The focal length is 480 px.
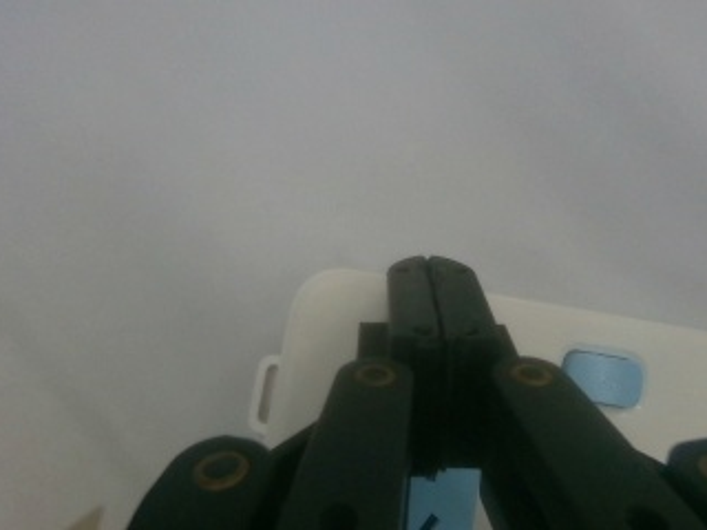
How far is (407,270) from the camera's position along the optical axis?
101 millimetres

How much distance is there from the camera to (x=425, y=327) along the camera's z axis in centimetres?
8.0

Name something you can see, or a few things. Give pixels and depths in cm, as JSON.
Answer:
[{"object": "white remote control", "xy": [632, 365], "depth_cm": 10.8}]

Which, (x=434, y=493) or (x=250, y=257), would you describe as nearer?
(x=434, y=493)

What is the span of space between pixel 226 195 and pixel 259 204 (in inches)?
0.41

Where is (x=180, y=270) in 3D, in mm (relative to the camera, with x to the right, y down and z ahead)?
(-51, 2, 146)

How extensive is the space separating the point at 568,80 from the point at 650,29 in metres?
0.034

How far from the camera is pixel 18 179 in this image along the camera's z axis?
15.1 centimetres

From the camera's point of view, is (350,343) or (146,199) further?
(146,199)

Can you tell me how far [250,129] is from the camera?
0.151 m

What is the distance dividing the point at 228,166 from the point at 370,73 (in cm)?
5.3

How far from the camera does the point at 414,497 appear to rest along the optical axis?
88 millimetres

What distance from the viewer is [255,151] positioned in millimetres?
150

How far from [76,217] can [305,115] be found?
0.076 meters

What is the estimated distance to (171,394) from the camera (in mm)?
142

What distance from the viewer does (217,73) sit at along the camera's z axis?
154 millimetres

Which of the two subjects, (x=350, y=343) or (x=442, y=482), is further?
(x=350, y=343)

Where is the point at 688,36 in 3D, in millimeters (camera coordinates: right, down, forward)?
(111, -76, 151)
